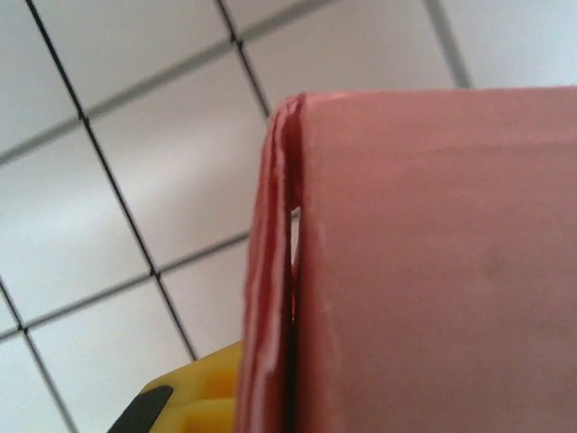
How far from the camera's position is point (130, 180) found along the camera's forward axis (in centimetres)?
20.9

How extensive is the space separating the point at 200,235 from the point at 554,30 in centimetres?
21.3

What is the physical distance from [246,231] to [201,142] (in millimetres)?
57

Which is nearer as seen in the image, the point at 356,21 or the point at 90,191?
the point at 356,21

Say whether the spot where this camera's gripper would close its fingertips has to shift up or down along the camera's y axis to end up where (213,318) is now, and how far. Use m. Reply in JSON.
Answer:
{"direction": "down", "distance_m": 0.026}

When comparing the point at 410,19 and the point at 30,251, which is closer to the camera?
the point at 410,19

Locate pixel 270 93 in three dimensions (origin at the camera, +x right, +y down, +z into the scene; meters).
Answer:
(-0.009, -0.068, 0.194)

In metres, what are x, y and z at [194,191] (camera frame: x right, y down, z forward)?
(-0.053, -0.015, 0.206)

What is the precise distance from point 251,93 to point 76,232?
136mm

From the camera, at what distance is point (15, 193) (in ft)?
0.712

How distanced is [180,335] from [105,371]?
0.058 meters

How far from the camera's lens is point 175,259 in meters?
0.212

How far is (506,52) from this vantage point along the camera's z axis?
0.180 meters

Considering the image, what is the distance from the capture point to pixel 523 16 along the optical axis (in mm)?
177

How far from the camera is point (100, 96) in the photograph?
20.4cm

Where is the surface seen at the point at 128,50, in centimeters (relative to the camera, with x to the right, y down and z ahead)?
(-8.9, -9.4, 19.9)

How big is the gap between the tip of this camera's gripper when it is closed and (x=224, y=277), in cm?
12.3

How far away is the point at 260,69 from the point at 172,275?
129 millimetres

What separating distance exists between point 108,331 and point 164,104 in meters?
0.144

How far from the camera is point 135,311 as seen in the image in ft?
0.718

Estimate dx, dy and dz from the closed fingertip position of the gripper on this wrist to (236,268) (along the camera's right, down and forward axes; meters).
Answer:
(-0.031, -0.005, 0.115)

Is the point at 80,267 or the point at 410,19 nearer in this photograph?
the point at 410,19

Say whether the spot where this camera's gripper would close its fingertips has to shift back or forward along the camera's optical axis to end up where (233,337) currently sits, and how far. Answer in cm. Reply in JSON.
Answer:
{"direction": "forward", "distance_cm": 12.1}

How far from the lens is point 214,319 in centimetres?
21.4

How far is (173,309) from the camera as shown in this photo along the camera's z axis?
21.6cm
